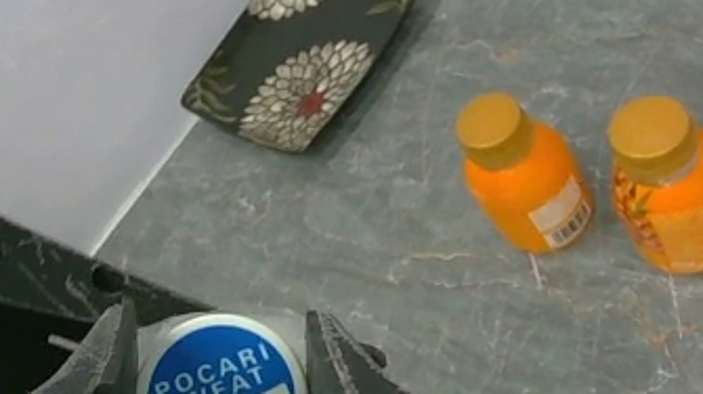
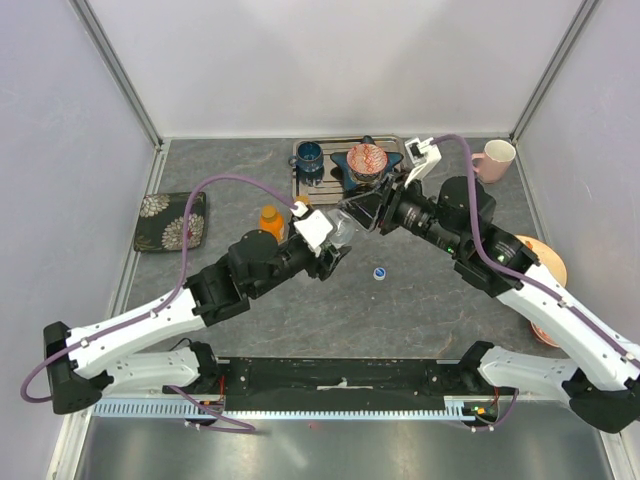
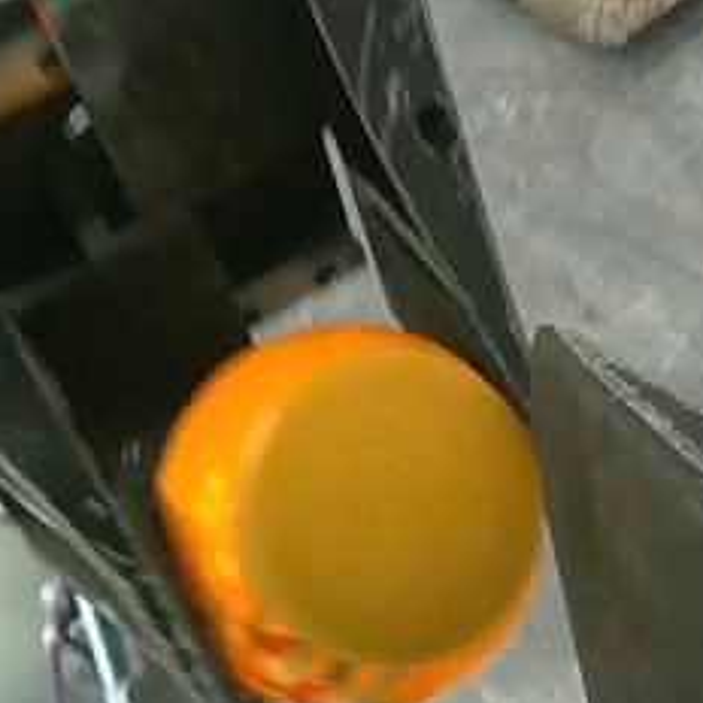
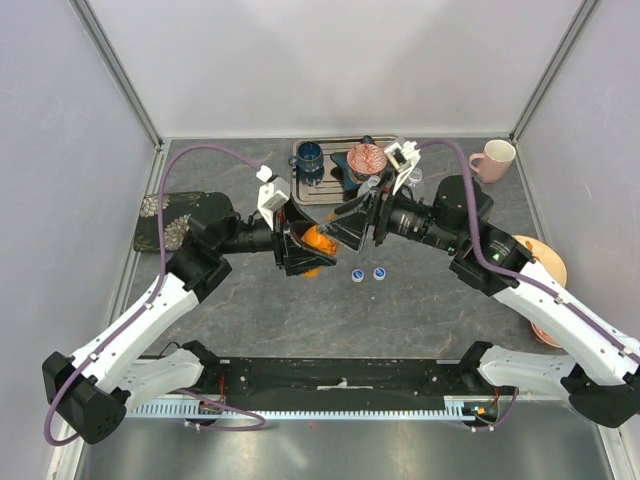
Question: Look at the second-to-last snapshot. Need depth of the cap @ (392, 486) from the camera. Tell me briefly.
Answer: 15.7 cm.

